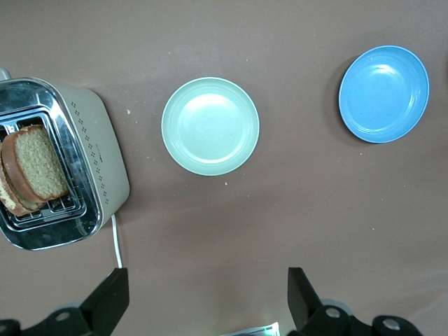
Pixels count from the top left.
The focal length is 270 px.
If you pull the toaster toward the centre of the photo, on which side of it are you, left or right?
Right.
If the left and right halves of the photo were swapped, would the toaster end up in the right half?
Yes.
